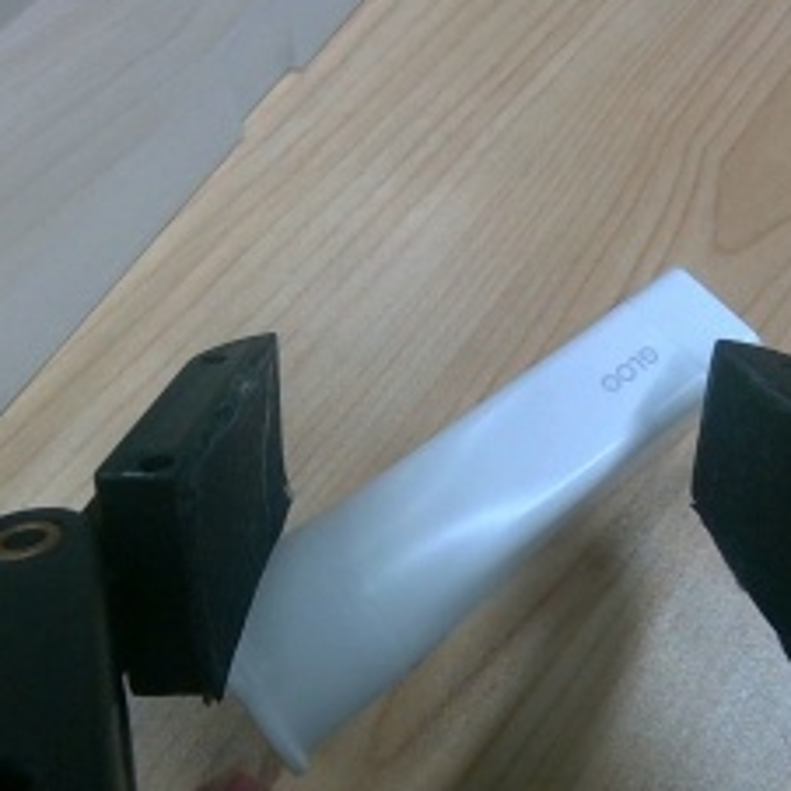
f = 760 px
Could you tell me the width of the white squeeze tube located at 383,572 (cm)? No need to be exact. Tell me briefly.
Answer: About 2 centimetres, judging by the image.
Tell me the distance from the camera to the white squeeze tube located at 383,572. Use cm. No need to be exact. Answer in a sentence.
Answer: It's 10 centimetres away.
